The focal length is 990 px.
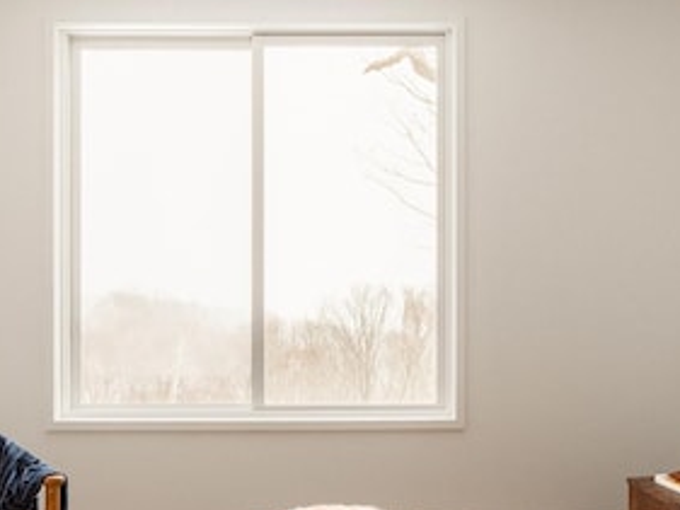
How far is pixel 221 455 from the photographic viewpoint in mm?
4342

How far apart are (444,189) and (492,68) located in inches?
22.5

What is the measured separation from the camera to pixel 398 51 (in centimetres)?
463

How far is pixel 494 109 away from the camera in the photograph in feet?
14.7

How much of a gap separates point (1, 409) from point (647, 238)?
2962 millimetres

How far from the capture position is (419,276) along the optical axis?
4.57 meters

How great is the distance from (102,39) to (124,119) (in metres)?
0.37

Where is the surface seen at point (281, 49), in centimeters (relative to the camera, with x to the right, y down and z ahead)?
(-27, -93, 461)

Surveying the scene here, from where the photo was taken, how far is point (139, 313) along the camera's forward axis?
4.53m

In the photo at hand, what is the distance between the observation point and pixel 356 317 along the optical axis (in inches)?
179

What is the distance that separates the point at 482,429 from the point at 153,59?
2254mm

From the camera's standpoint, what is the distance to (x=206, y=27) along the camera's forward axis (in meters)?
4.49

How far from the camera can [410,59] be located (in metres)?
4.63

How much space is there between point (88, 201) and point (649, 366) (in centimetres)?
264

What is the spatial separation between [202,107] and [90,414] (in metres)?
1.49

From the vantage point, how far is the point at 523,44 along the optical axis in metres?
4.49

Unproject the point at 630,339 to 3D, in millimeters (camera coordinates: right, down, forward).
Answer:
(1290, 379, 4420)

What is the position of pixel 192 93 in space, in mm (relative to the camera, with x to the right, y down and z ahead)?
(-679, -741, 4621)
